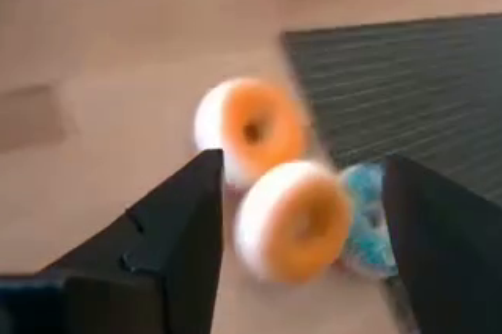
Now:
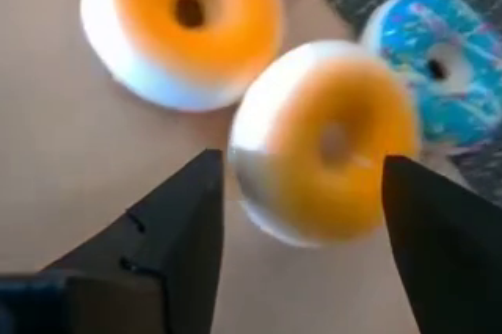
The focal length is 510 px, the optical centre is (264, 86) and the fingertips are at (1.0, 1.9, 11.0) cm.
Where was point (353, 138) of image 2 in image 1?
[314, 231]
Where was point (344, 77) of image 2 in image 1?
[319, 189]
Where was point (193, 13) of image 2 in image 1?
[252, 135]
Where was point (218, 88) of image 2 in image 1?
[249, 178]
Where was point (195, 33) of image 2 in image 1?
[251, 145]
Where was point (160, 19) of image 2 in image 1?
[237, 133]
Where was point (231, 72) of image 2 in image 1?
[264, 173]
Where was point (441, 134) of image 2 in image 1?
[369, 262]
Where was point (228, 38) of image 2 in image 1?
[268, 154]
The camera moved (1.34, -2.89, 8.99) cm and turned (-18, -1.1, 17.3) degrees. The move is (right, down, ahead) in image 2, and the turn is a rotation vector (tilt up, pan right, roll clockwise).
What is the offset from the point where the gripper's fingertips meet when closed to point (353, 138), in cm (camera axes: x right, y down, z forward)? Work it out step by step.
In image 1: (314, 231)
Lens distortion: small
Corrected for the turn = (314, 231) rotated by (18, 1.1, -17.3) degrees = (338, 48)
Disparity in y = 48 − 138 = -90 px
Pixels from centre = 48 − 86 = -38 px
Depth = (focal length × move down − pixels from centre × move ahead) / disparity = (510 × (-2.89) − (-38) × 8.99) / (-90) = (-1473.9 − (-341.62)) / (-90) = -1132.28 / (-90) = 12.6 cm
Right of the camera = (x − centre x) × depth / focal length = (353 − 264) × 12.6 / 510 = 2.2 cm
Down from the camera = (y − centre y) × depth / focal length = (138 − 86) × 12.6 / 510 = 1.3 cm
Offset = (right, down, depth) − fingertips = (2.2, 1.3, 12.6) − (1.0, 1.9, 11.0) = (1.2, -0.6, 1.6) cm
Would closing now pinch that exact spot? no
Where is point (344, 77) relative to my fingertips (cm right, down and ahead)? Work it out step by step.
In image 1: (319, 189)
Lens distortion: small
Corrected for the turn = (319, 189) rotated by (18, 1.1, -17.3) degrees = (332, 7)
Disparity in y = 7 − 77 = -70 px
Pixels from centre = 7 − 86 = -79 px
Depth = (focal length × move down − pixels from centre × move ahead) / disparity = (510 × (-2.89) − (-79) × 8.99) / (-70) = (-1473.9 − (-710.21)) / (-70) = -763.69 / (-70) = 10.9 cm
Right of the camera = (x − centre x) × depth / focal length = (344 − 264) × 10.9 / 510 = 1.7 cm
Down from the camera = (y − centre y) × depth / focal length = (77 − 86) × 10.9 / 510 = -0.2 cm
Offset = (right, down, depth) − fingertips = (1.7, -0.2, 10.9) − (1.0, 1.9, 11.0) = (0.7, -2.1, -0.1) cm
Would closing now pinch that exact spot? no
